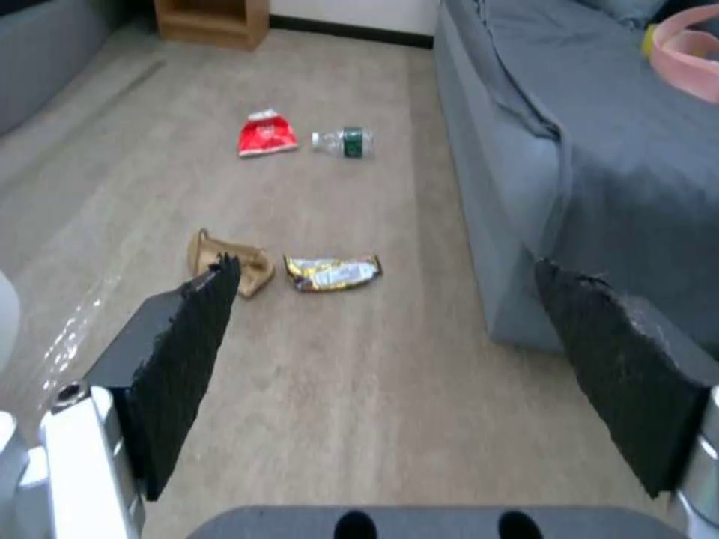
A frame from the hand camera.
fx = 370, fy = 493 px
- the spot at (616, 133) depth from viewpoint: 508 millimetres
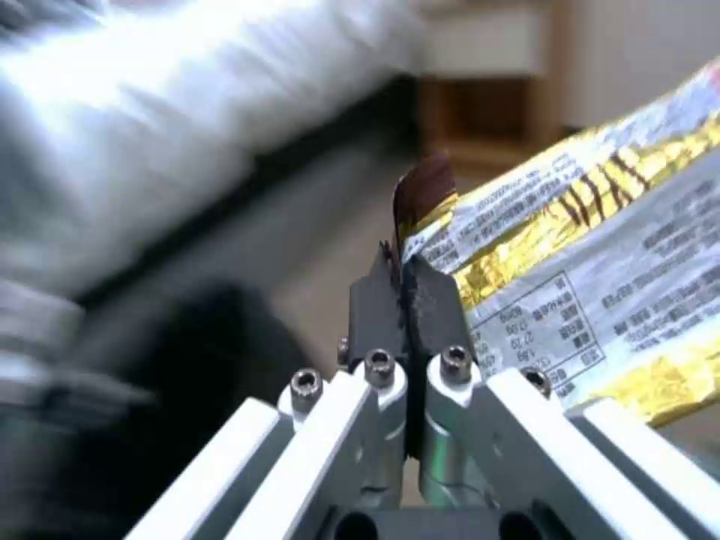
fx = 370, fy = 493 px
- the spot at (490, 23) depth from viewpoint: 1041 millimetres
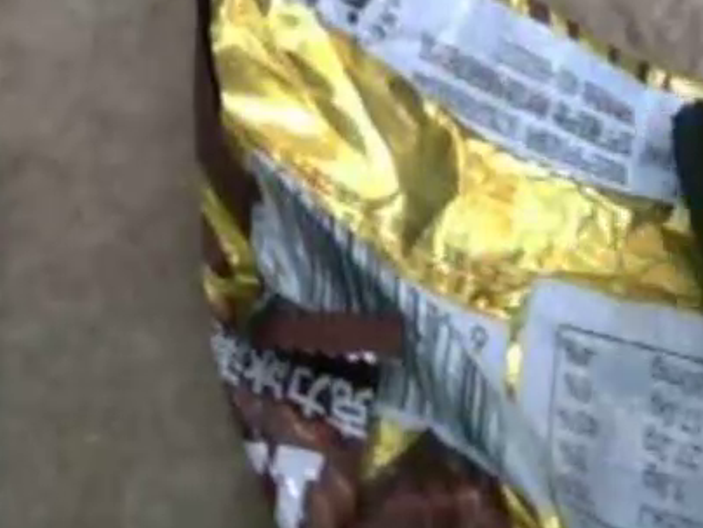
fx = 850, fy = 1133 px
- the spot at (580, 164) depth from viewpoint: 124 millimetres
